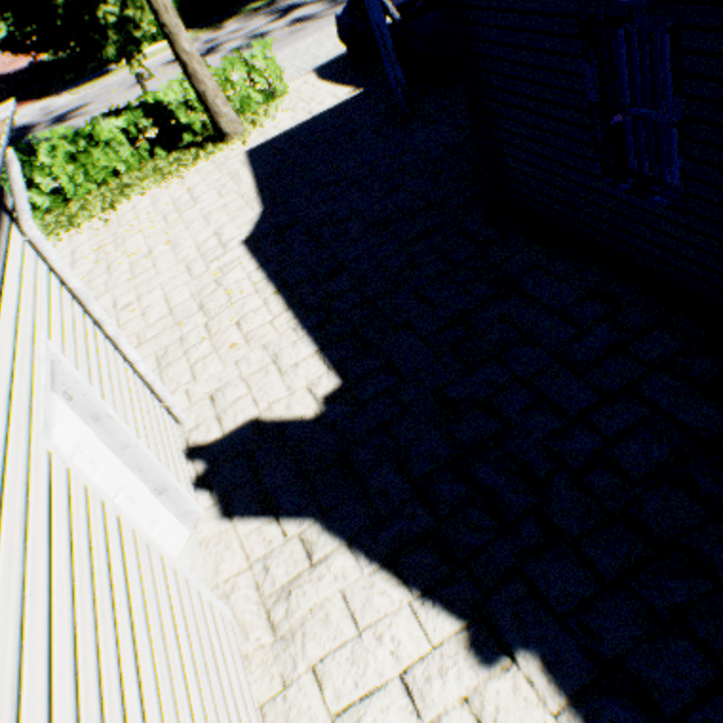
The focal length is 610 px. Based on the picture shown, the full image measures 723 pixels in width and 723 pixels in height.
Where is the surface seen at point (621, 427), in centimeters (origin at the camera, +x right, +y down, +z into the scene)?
(210, 51, 486)

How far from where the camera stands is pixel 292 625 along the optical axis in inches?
186

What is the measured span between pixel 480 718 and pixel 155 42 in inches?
1205

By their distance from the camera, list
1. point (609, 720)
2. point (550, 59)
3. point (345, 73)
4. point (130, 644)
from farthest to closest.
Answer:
point (345, 73)
point (550, 59)
point (609, 720)
point (130, 644)

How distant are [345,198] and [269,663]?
685 cm

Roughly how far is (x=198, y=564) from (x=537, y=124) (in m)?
5.30

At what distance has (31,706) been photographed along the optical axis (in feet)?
7.52

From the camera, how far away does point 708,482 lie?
4.30 metres

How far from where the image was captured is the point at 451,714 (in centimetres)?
391

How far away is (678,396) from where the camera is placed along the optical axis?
192 inches

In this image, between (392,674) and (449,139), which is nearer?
(392,674)

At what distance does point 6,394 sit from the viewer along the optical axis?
3.42m

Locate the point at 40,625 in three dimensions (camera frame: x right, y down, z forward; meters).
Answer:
(-1.28, 1.05, 2.60)

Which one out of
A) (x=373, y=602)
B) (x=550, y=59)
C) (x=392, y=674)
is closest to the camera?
(x=392, y=674)

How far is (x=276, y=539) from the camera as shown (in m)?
5.33

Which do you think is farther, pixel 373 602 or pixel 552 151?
pixel 552 151

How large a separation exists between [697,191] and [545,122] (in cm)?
186

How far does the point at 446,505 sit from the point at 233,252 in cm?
603

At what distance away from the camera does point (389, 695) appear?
413 centimetres

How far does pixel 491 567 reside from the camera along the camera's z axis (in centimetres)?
446

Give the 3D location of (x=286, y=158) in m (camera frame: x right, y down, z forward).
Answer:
(-1.43, -3.97, 11.64)

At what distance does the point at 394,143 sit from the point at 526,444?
7.03m
